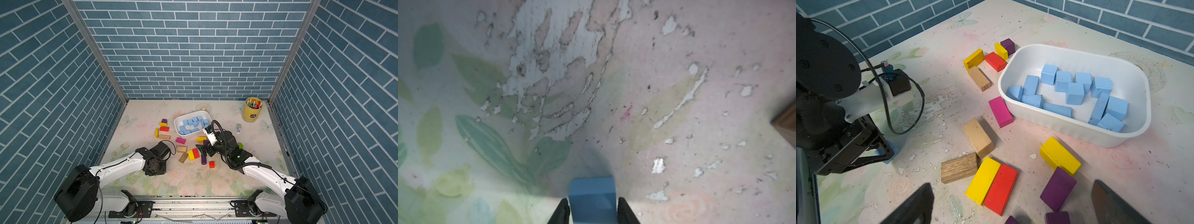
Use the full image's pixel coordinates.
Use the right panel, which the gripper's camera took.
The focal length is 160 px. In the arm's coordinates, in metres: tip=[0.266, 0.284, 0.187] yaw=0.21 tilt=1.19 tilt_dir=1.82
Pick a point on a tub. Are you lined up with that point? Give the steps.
Tub: at (1073, 132)
Spot straight below the gripper: (1019, 222)
Error right in the image ~ 0.095 m
Error up in the image ~ 0.112 m
Image right, in the arm's axes = (cos(yaw), sin(yaw)) = (cos(0.21), sin(0.21)) = (0.978, 0.208)
Image up, in the arm's axes = (-sin(yaw), cos(yaw)) = (-0.208, 0.978)
Move = error right * image right + error up * image up = 0.095 * (0.978, 0.208) + 0.112 * (-0.208, 0.978) = (0.070, 0.129) m
New position = tip + move = (0.266, 0.284) + (0.070, 0.129) = (0.336, 0.413) m
Length of the move = sqrt(0.070**2 + 0.129**2) = 0.147 m
Lined up (within 0.02 m)? 0.147 >= 0.02, so no
